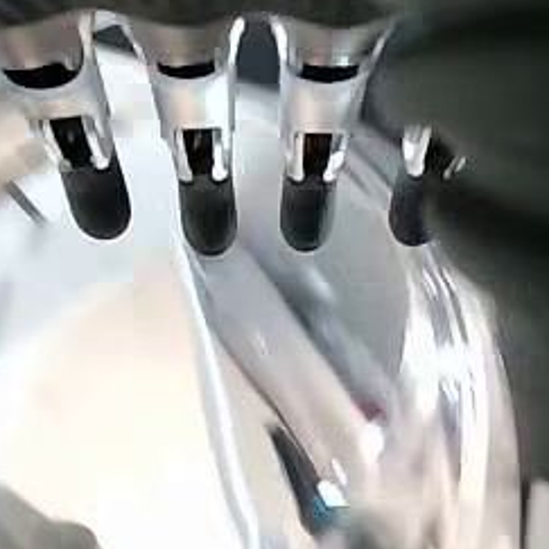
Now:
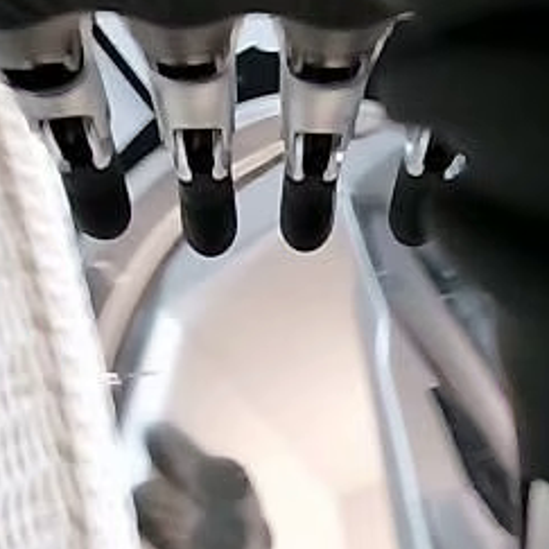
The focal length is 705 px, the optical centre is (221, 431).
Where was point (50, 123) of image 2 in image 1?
on the gripper
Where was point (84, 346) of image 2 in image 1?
out of view
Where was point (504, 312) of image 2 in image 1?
on the gripper
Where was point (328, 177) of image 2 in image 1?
on the gripper
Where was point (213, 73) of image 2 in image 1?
on the gripper
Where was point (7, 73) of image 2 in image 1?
on the gripper
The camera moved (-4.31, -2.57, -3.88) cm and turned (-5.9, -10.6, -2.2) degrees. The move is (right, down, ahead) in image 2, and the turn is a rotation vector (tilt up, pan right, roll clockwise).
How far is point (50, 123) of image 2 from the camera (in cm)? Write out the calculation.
Same point in image 1: it moves with the camera, so can't triangulate
Depth by eye ≈ 12.6 cm
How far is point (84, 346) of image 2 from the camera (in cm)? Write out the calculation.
Same point in image 1: out of view, so can't triangulate
Depth by eye ≈ 26.3 cm
